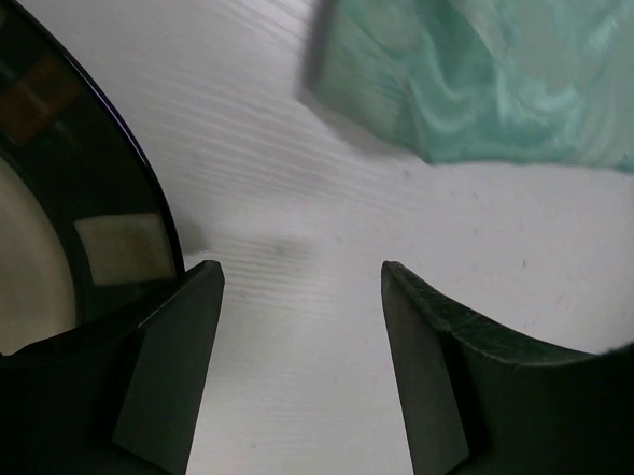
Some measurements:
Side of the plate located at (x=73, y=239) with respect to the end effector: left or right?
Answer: Left.
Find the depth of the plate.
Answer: ~13.0 centimeters.
